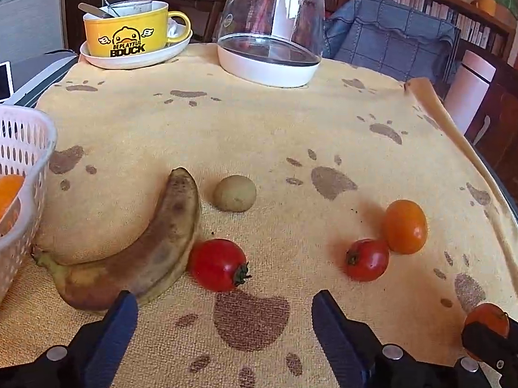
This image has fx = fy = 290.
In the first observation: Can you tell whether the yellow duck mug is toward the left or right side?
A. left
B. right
A
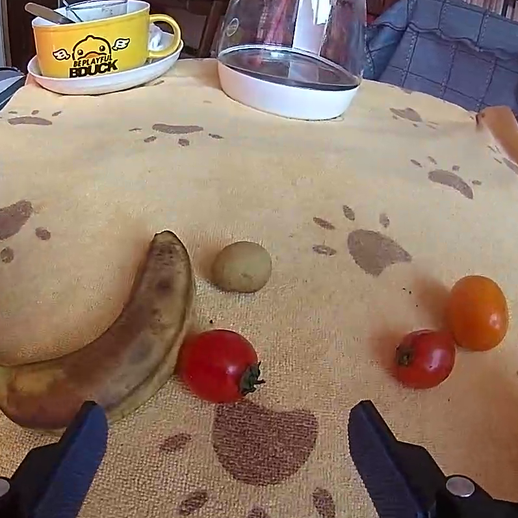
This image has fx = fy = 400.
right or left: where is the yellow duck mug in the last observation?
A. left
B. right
A
